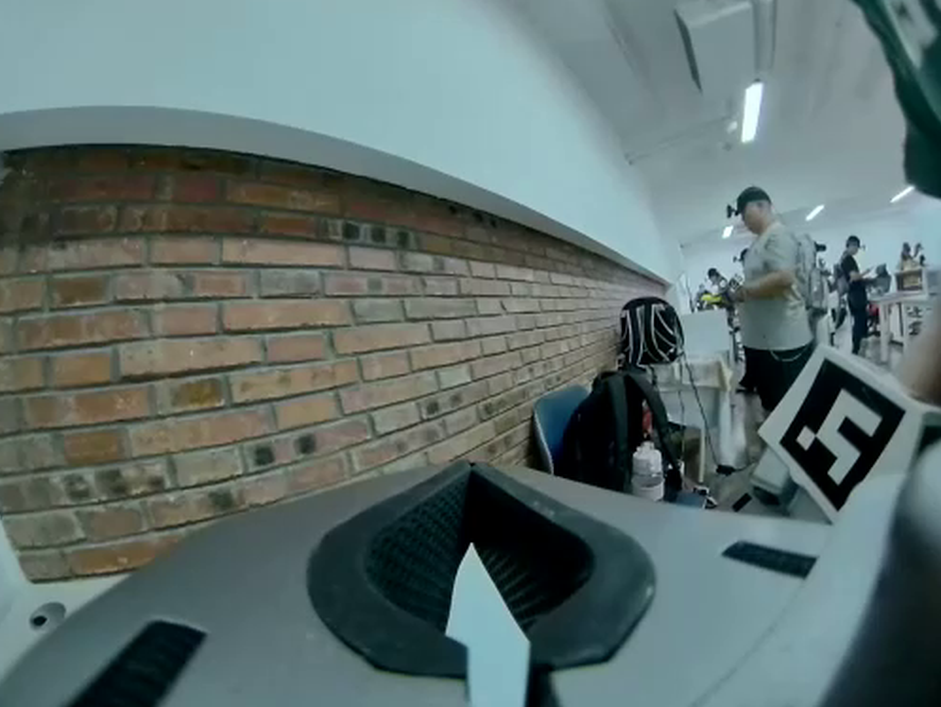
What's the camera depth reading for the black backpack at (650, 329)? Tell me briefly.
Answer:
138.8 centimetres, roughly.
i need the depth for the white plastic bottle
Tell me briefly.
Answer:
Roughly 58.7 centimetres from the viewpoint.
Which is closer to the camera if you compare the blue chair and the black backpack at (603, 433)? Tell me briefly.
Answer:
The black backpack is the nearer one.
